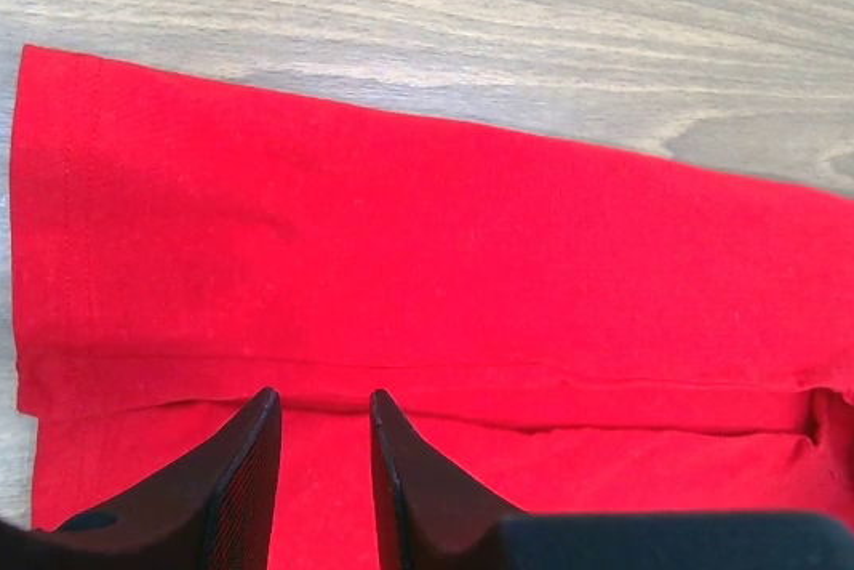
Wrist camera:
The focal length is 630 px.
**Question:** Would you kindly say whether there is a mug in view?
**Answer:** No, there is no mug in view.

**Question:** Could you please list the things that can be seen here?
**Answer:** Red fabric, a greyish wood-look surface, dark gripper fingers.

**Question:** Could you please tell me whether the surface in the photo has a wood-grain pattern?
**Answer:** Yes, the surface has a wood-grain pattern.

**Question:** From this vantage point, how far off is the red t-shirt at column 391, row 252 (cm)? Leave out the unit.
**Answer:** 22.7

